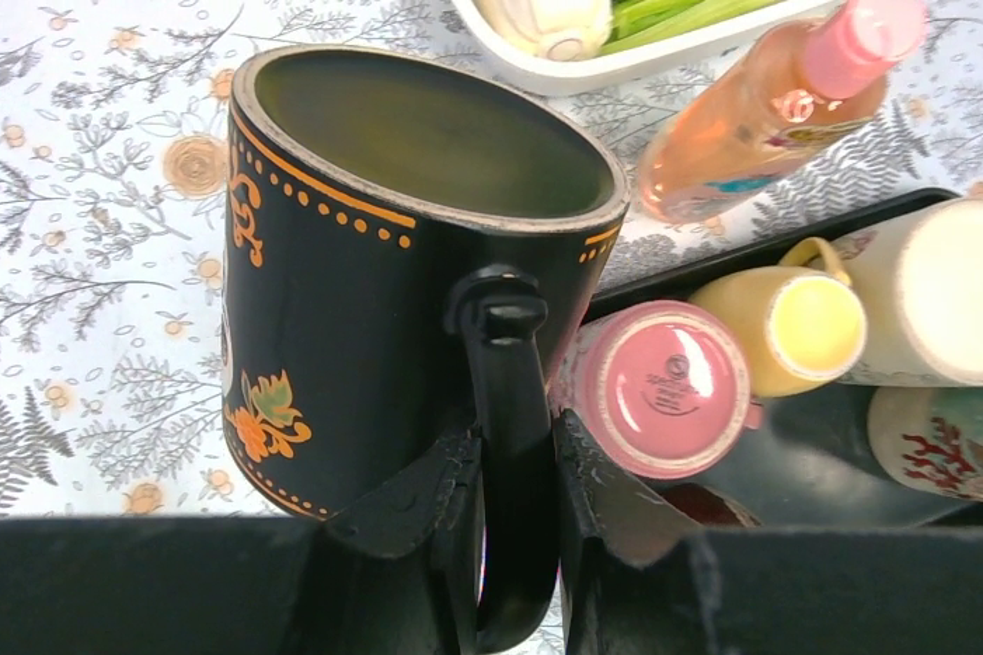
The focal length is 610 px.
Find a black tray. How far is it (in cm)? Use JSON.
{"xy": [800, 470], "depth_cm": 41.4}
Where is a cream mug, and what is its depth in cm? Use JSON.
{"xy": [952, 267], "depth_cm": 31.3}
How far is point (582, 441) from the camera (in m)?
0.115
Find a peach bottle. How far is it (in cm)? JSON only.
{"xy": [795, 97], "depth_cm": 24.5}
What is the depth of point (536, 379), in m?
0.123
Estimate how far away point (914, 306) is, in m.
0.310
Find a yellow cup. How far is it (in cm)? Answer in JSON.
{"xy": [787, 307], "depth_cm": 30.9}
